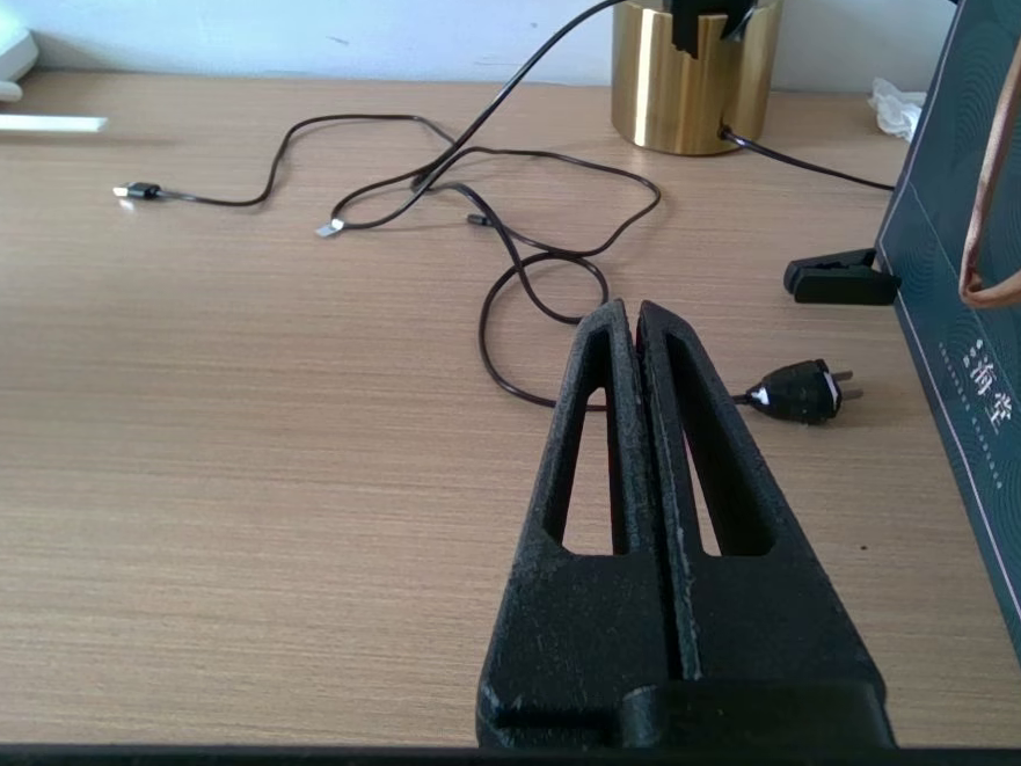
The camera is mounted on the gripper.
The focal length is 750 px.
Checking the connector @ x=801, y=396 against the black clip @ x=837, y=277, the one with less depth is the connector.
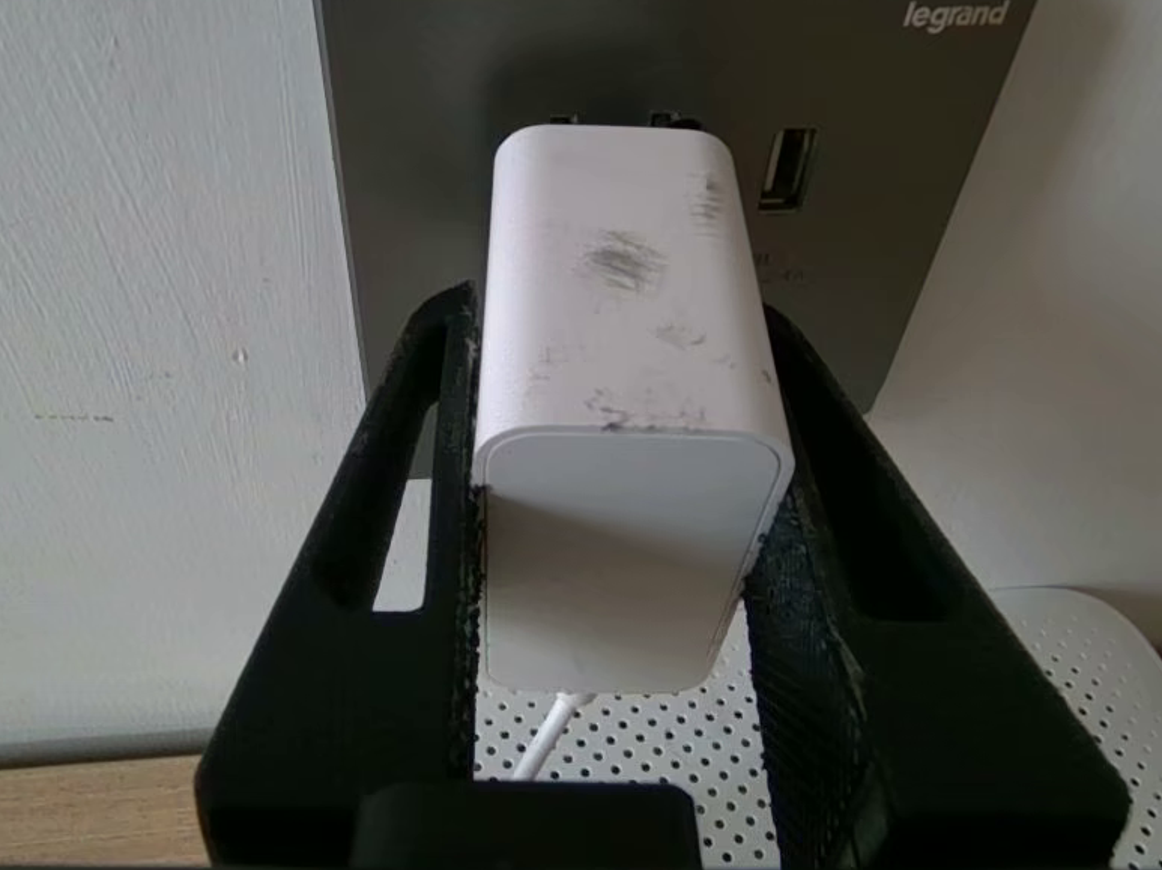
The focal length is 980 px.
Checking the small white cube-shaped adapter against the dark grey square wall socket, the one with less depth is the small white cube-shaped adapter.
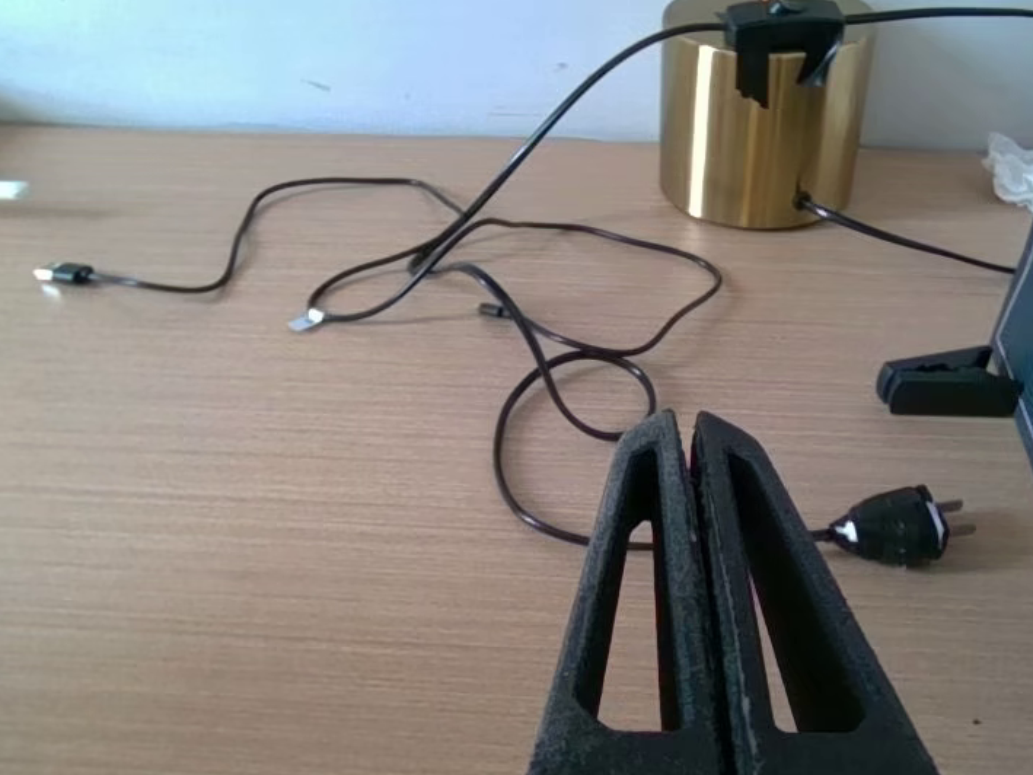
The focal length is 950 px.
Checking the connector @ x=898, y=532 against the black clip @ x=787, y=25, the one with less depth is the connector.
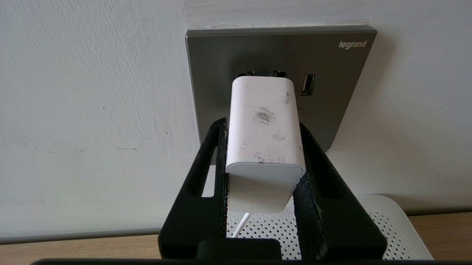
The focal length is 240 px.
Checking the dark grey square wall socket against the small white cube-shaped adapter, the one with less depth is the small white cube-shaped adapter.
